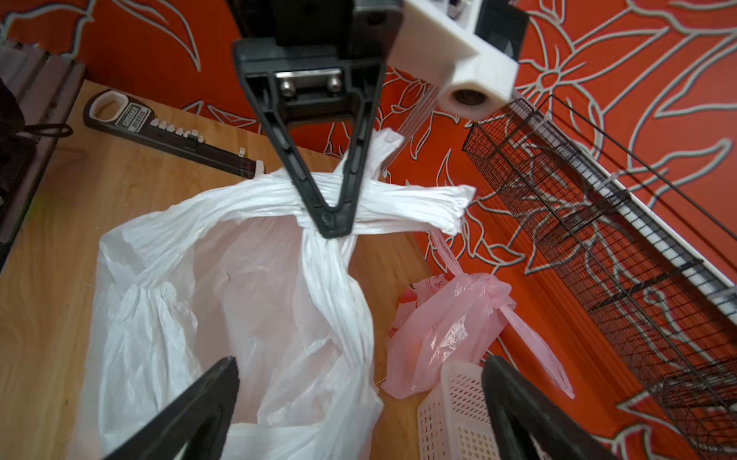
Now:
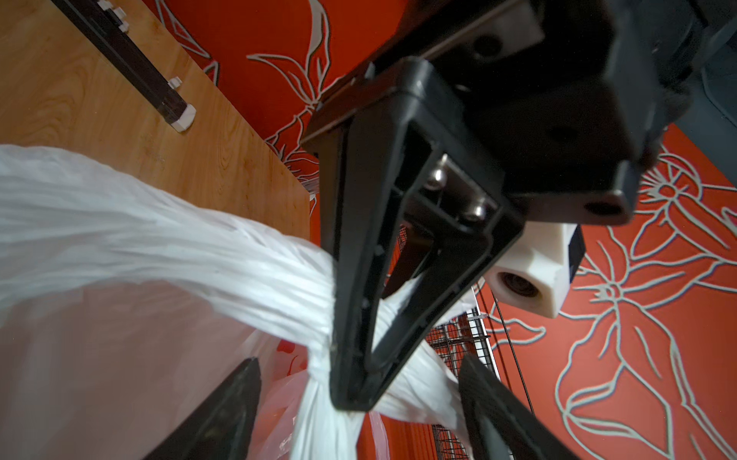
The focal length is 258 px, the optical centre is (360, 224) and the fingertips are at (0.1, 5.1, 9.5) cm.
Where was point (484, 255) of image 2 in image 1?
[363, 103]
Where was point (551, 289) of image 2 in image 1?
[476, 82]
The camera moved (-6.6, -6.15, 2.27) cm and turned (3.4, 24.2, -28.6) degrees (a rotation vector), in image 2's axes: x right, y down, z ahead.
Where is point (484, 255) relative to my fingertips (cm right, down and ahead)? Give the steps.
In image 1: (363, 103)
Lens distortion: small
Corrected for the turn = (363, 103) rotated by (-3.4, -24.2, 28.6) degrees = (312, 106)
Disparity in x = 312 - 484 = -172 px
Pixels from centre = 312 - 360 = -48 px
Depth = (focal length * move right - pixels from centre * move ahead) / disparity = (258 * (-6.6) - (-48) * 2.27) / (-172) = (-1702.8 - (-108.96)) / (-172) = -1593.84 / (-172) = 9.3 cm
Right of the camera = (x - centre x) * depth / focal length = (484 - 360) * 9.3 / 258 = 4.5 cm
Down from the camera = (y - centre y) * depth / focal length = (255 - 224) * 9.3 / 258 = 1.1 cm
Offset = (right, down, depth) - fingertips = (4.5, 1.1, 9.3) - (0.1, 5.1, 9.5) = (4.4, -4.0, -0.2) cm
Between the fingers? no
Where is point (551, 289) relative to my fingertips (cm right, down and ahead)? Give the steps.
In image 1: (476, 82)
Lens distortion: small
Corrected for the turn = (476, 82) rotated by (-3.4, -24.2, 28.6) degrees = (404, 154)
Disparity in x = 404 - 551 = -147 px
Pixels from centre = 404 - 360 = 44 px
Depth = (focal length * move right - pixels from centre * move ahead) / disparity = (258 * (-6.6) - 44 * 2.27) / (-147) = (-1702.8 - 99.88) / (-147) = -1802.68 / (-147) = 12.3 cm
Right of the camera ≈ 9.1 cm
Down from the camera ≈ 2.9 cm
Offset = (right, down, depth) - fingertips = (9.1, 2.9, 12.3) - (0.1, 5.1, 9.5) = (9.0, -2.2, 2.8) cm
Between the fingers? no
